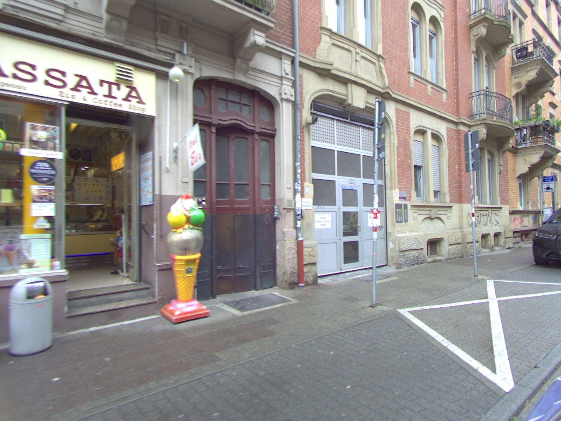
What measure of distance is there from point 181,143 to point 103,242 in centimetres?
310

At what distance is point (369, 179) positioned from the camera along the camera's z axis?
28.7ft

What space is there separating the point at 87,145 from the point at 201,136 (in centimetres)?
494

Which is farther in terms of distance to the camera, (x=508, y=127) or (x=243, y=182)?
(x=508, y=127)

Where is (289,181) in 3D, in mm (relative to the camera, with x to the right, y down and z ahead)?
(166, -541, 6729)

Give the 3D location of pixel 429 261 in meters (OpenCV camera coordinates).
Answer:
(4.24, 1.40, 9.84)

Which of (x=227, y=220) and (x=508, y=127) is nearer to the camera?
(x=227, y=220)

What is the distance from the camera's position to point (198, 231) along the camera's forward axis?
5063 millimetres

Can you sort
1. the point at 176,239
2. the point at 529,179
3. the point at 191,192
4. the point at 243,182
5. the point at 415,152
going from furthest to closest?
1. the point at 529,179
2. the point at 415,152
3. the point at 243,182
4. the point at 191,192
5. the point at 176,239

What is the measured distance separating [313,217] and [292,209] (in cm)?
89

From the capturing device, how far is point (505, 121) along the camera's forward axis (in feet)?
46.5

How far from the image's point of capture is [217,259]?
6.11 m

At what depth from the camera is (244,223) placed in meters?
6.38

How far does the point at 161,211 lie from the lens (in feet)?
16.9

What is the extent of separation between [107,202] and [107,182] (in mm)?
418

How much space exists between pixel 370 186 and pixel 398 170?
0.97m

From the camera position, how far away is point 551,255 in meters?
9.14

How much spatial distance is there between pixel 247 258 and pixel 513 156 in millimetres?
13879

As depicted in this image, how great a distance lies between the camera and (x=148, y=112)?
5.05 m

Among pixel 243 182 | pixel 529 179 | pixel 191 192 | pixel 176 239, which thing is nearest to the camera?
pixel 176 239

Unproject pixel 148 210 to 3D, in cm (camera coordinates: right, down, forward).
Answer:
(-201, 0, 534)

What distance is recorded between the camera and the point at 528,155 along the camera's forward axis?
48.5 feet
